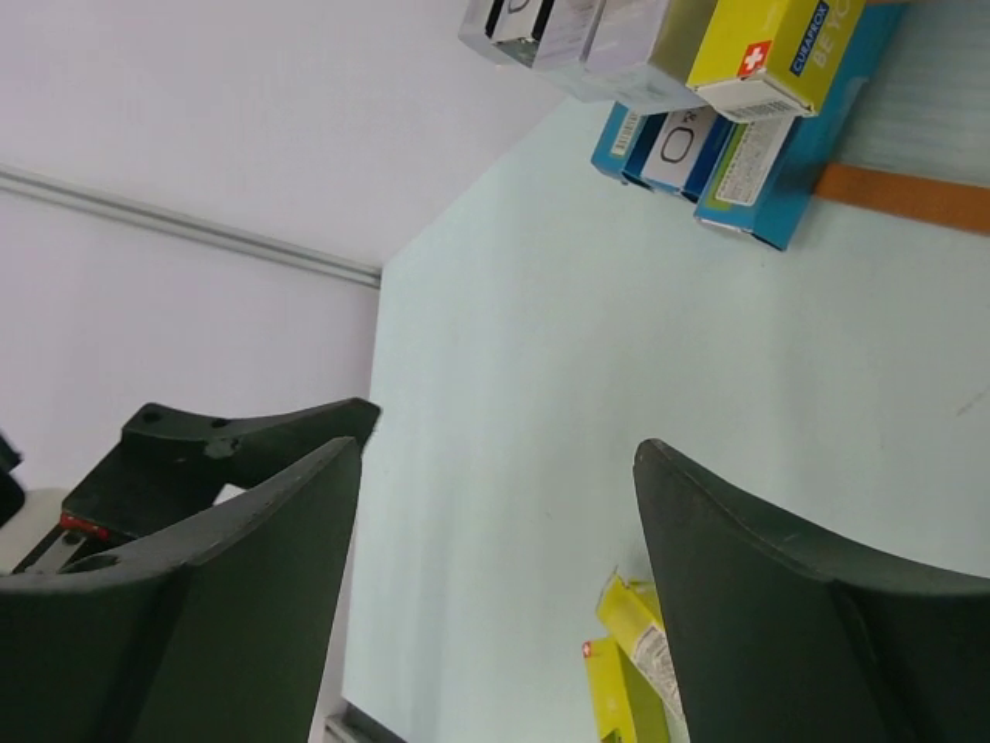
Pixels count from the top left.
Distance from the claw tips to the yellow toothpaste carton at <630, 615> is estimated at thirty centimetres.
